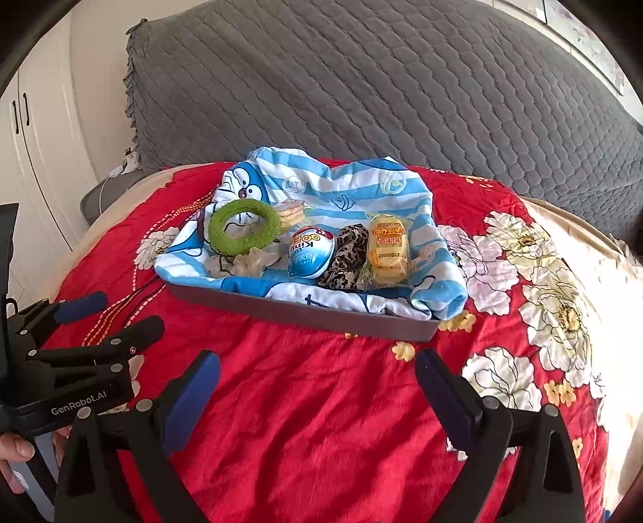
### Which is further into the scene, pixel (x=281, y=489) or pixel (x=276, y=231)? Tell me briefly.
Probably pixel (x=276, y=231).

### Give the depth of pixel (x=324, y=88) relative to the camera. Tell me briefly.
Roughly 451 millimetres from the viewpoint.

### Is it the case that pixel (x=254, y=484) is closer to the camera than pixel (x=193, y=411)? Reply YES or NO.
NO

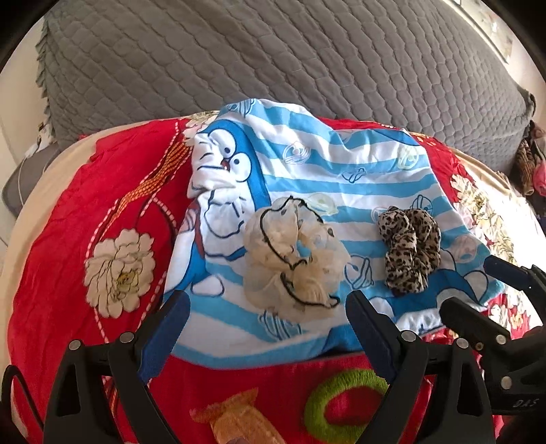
### Which is further into the scene, pixel (x=298, y=276) or pixel (x=446, y=265)? Tell me briefly.
Probably pixel (x=446, y=265).

### Give the depth of pixel (x=310, y=88) relative to the camera. Tell me briefly.
Roughly 386 millimetres from the viewpoint.

### Is it the case that pixel (x=141, y=252) is closer to the camera than pixel (x=364, y=81)? Reply YES or NO.
YES

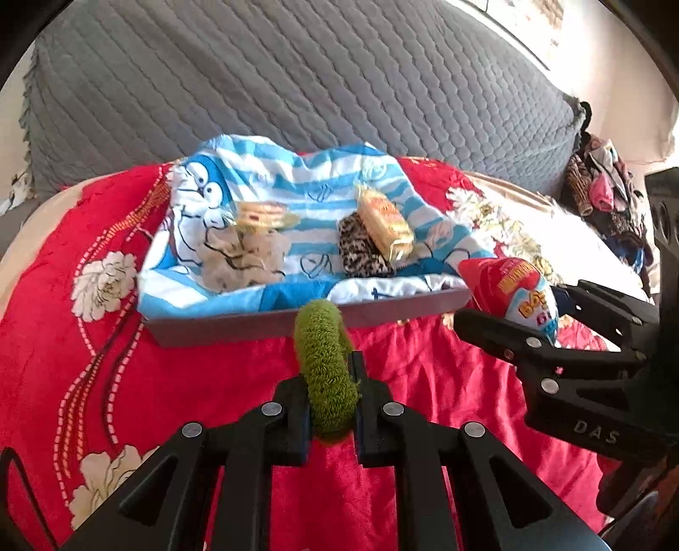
### Which is further into the scene, pixel (x=549, y=250) or pixel (x=215, y=244)? Tell me briefly.
Probably pixel (x=549, y=250).

### Give the depth of pixel (x=279, y=395) relative to the camera. Tell me briefly.
Roughly 88 millimetres from the viewpoint.

### Is it the case that pixel (x=405, y=450) is closer to the camera than pixel (x=269, y=84)? Reply YES or NO.
YES

